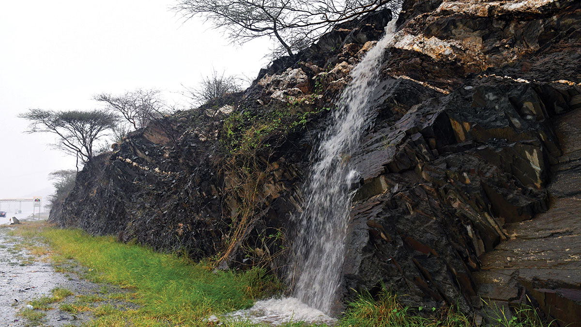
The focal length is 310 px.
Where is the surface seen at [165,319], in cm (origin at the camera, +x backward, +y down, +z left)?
(-411, 205, 163)

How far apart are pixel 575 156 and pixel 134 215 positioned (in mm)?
13200

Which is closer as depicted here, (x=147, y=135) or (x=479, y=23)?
(x=479, y=23)

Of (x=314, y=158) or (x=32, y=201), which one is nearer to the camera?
(x=314, y=158)

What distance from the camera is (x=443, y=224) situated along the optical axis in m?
3.58

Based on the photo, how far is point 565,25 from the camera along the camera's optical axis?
425 cm

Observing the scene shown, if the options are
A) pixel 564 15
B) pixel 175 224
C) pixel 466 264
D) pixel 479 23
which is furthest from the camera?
pixel 175 224

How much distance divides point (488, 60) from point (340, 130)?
2.60 m

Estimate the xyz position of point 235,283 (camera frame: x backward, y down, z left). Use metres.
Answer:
(-5.26, 2.00, 0.93)

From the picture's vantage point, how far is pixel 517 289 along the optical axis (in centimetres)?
291

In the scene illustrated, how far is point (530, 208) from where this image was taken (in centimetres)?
338

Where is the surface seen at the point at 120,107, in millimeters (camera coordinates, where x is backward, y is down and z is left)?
(-18375, -3289, 9939)

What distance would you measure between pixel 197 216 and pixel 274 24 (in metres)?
6.04

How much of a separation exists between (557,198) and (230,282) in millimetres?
4606

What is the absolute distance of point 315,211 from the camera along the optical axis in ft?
18.0

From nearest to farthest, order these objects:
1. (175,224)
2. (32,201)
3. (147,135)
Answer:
(175,224), (147,135), (32,201)

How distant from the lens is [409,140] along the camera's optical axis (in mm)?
4203

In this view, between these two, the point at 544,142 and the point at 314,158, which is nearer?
the point at 544,142

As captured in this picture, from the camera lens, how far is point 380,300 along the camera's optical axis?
3492 mm

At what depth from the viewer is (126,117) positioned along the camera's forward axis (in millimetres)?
18469

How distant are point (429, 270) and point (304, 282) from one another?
211 cm

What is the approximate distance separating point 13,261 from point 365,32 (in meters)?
11.4

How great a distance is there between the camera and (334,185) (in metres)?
5.26
